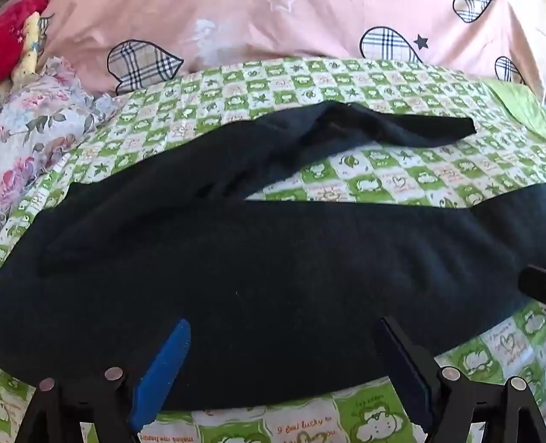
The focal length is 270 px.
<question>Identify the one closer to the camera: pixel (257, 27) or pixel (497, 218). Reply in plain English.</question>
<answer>The closer one is pixel (497, 218).</answer>
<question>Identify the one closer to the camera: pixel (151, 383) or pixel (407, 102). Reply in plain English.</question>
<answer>The closer one is pixel (151, 383).</answer>
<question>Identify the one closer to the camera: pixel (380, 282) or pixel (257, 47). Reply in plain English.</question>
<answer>The closer one is pixel (380, 282).</answer>
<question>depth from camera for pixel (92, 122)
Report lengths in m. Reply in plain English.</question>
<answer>I'd estimate 0.419 m.</answer>
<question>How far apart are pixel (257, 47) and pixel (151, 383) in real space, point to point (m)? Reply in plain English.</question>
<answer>roughly 0.563 m</answer>
